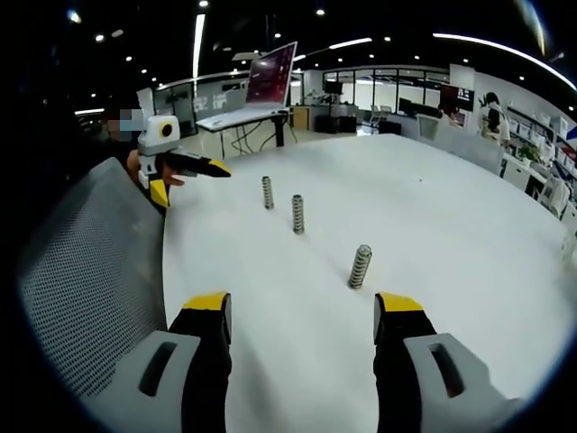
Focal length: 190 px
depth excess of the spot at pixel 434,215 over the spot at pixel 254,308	122 millimetres
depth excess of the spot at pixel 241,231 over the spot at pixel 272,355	155 millimetres
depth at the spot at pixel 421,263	209 millimetres
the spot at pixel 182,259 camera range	236 millimetres
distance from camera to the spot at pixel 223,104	4690 millimetres
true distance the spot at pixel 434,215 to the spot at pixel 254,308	346 millimetres
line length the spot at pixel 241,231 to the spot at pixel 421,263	268 millimetres
